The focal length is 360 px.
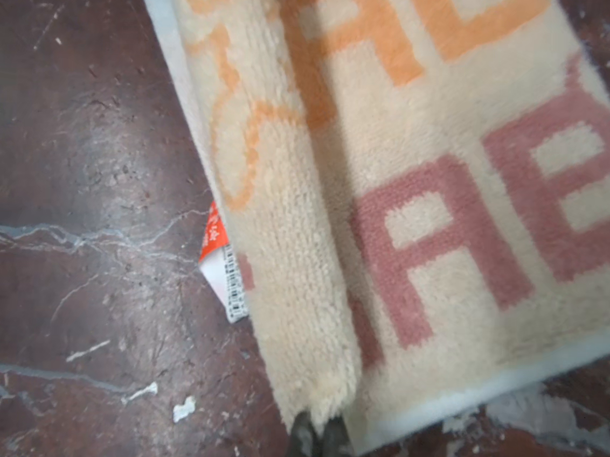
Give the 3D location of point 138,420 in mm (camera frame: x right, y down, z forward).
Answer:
(-53, 57, 118)

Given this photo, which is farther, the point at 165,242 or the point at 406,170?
the point at 165,242

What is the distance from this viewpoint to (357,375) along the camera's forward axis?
0.294 ft

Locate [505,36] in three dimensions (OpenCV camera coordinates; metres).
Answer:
(0.056, -0.050, 0.099)

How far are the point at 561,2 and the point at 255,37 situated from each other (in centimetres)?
11.0

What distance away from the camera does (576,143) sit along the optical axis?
9.4cm

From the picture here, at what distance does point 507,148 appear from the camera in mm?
97

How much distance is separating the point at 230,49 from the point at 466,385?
0.100 meters

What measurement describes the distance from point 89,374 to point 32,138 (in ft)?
0.254

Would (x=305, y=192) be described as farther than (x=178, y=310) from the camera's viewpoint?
No

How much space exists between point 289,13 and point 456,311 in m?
0.093

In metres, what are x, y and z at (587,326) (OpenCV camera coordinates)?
(0.071, 0.023, 0.090)

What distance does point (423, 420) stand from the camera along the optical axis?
0.098 m

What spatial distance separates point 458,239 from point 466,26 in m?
0.057

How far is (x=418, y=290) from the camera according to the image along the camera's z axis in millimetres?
99

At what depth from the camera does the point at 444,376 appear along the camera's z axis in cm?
9.6

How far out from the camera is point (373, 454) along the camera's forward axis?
113 millimetres

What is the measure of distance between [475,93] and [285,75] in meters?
0.053

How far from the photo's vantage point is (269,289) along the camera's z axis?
0.093 metres

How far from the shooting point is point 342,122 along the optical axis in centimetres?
10.4

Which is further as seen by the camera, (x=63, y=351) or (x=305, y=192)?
(x=63, y=351)
